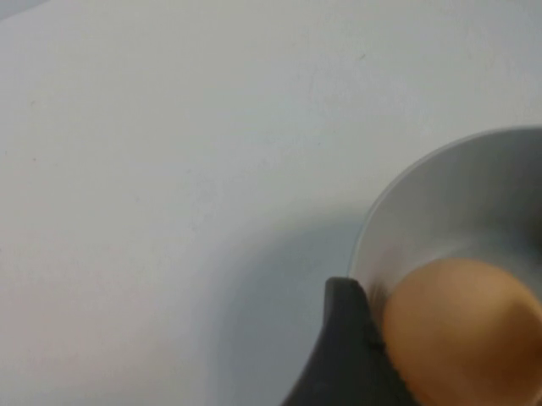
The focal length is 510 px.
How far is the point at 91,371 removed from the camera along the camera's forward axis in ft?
0.654

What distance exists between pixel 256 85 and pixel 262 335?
14.1cm

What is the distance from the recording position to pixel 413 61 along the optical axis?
28.3 cm

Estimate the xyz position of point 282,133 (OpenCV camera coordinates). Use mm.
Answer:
(5, -38, 259)

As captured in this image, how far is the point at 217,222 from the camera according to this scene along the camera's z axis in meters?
0.233

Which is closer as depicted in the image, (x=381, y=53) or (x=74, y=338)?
(x=74, y=338)

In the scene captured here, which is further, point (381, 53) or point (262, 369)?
point (381, 53)

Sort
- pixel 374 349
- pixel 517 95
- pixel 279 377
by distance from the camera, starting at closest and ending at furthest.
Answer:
pixel 374 349 → pixel 279 377 → pixel 517 95

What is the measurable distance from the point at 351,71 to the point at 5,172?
18.9 centimetres

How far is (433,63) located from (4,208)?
0.762ft

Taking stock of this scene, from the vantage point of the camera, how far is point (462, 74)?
10.78 inches

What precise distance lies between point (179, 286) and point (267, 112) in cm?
10.4

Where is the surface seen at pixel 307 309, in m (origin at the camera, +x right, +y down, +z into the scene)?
(0.014, 0.041, 0.207)

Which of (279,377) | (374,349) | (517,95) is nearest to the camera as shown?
(374,349)

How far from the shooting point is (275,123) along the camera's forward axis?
0.264 m

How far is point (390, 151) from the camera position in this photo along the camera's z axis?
0.823 feet

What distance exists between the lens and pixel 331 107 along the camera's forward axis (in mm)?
270

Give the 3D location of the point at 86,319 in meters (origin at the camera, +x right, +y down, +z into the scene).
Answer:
(-0.077, 0.046, 0.214)

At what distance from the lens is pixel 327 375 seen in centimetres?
7.3

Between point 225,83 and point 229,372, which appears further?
point 225,83

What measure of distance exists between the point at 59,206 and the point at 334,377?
212 millimetres

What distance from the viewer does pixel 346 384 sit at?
0.070 meters
